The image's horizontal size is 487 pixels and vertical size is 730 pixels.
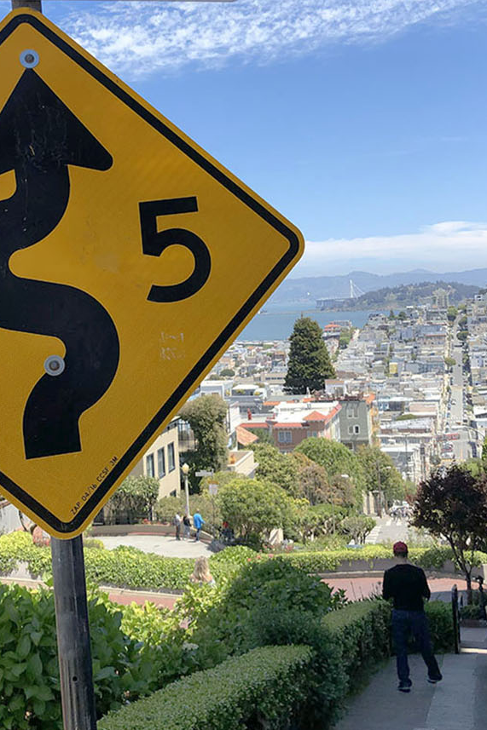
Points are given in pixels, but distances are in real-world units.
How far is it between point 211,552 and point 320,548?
31.6 feet

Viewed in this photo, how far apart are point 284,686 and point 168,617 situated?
5.43 ft

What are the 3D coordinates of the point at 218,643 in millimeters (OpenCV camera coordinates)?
(-197, 2108, 6974)

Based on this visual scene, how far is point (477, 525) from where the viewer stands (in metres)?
22.8

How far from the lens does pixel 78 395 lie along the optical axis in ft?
6.27

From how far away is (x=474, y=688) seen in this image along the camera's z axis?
963 centimetres

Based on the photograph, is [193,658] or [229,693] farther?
[193,658]

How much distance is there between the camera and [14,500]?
1852mm

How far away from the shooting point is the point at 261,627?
298 inches

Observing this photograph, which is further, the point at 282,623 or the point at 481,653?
the point at 481,653

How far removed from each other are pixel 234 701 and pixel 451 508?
1824 centimetres

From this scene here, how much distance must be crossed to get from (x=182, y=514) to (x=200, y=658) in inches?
1706

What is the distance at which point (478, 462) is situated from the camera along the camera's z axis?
5551cm

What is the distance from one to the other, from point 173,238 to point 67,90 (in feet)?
1.39

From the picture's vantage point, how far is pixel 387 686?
1001 centimetres

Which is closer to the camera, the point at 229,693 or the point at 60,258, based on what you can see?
the point at 60,258

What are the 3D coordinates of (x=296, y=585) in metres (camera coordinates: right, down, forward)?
(0.48, 2.02, 8.43)

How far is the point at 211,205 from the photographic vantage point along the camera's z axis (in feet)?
6.75

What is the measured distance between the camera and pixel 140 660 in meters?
5.47

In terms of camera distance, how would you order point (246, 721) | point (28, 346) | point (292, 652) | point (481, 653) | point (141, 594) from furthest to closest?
point (141, 594)
point (481, 653)
point (292, 652)
point (246, 721)
point (28, 346)

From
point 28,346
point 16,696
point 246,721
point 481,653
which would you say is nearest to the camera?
point 28,346

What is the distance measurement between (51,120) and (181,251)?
1.39 ft

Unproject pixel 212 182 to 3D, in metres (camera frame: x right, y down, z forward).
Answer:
(-0.07, -0.43, 2.07)
